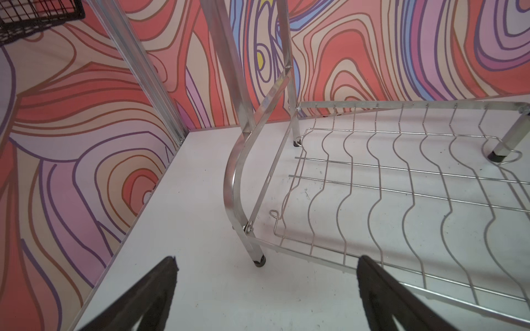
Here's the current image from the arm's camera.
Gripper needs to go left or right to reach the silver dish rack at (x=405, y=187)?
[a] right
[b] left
a
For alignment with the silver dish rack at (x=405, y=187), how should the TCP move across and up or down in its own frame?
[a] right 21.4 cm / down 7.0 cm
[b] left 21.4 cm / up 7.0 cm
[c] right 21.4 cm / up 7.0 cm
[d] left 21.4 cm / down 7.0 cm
a
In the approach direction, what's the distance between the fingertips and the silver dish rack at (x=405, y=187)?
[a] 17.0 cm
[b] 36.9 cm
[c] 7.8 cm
a
